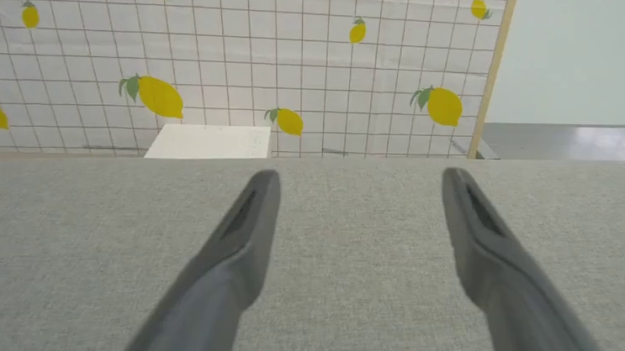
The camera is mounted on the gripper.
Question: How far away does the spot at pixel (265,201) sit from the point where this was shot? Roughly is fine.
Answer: 0.10 metres

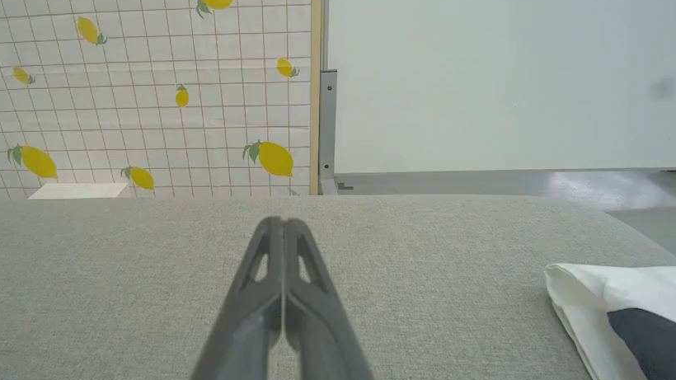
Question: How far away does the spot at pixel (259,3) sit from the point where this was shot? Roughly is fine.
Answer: 0.75 metres

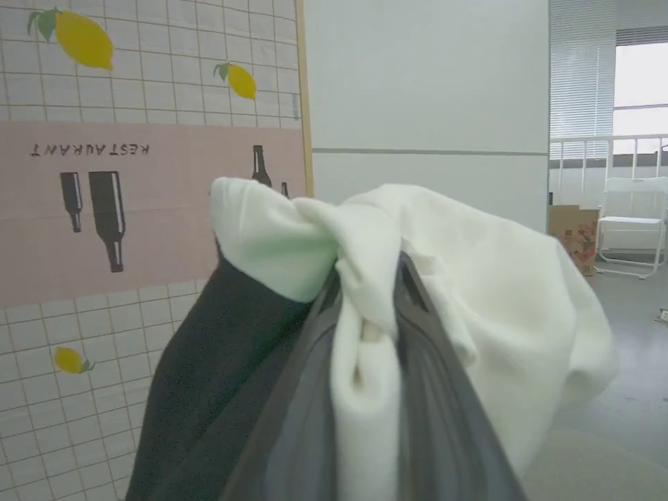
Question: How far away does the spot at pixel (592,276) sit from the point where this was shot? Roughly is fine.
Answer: 2.27 metres

